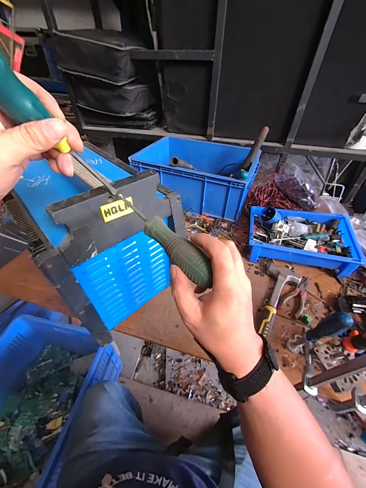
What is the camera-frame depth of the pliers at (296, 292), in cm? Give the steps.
Edge pixels: (277, 309), (310, 279)
Real span across the line of sight: about 12.4 cm
Apparent span = sqrt((310 - 277)^2 + (309 - 279)^2) = 45 px
Focal length: about 200 px
Distance from the camera = focal length * real span / apparent span = 200 * 12.4 / 45 = 55.1 cm
